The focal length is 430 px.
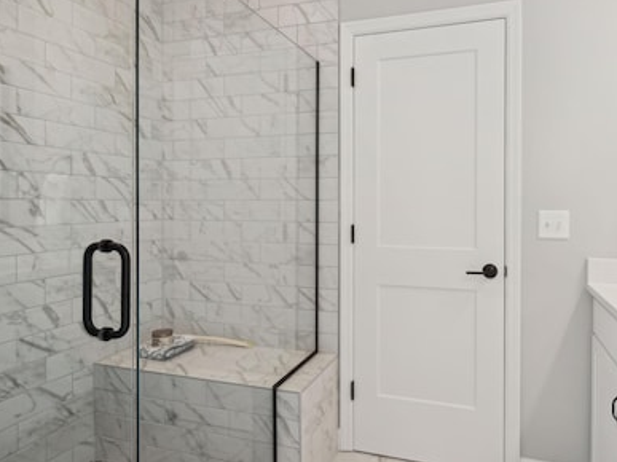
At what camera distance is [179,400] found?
1.64 metres

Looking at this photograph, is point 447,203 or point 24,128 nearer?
point 24,128

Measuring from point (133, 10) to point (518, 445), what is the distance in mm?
2281

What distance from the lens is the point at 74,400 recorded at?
1.51 meters

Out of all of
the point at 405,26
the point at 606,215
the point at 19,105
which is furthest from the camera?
the point at 405,26

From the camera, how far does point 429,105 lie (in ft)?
6.34

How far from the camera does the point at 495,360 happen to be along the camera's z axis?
6.17 ft

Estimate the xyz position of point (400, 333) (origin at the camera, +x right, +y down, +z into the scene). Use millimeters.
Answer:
(468, 499, 2082)

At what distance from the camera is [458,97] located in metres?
1.87

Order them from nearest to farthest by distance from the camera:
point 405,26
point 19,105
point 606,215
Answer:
point 19,105 → point 606,215 → point 405,26

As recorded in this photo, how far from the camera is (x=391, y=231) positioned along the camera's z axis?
2.06 meters

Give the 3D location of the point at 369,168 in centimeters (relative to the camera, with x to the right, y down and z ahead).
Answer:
(31, -31, 208)

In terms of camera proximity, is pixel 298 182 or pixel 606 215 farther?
pixel 298 182

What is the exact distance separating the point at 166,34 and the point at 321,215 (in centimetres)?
107

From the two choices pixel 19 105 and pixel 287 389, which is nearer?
pixel 19 105

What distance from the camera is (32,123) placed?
1.38 meters

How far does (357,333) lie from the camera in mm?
2176

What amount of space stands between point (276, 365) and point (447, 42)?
66.9 inches

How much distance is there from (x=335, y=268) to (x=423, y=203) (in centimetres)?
57

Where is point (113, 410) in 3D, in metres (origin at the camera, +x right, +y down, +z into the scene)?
(-0.60, 0.57, 1.55)

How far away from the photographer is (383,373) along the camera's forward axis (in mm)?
2136

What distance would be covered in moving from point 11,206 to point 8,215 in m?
0.03

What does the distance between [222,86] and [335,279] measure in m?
1.06
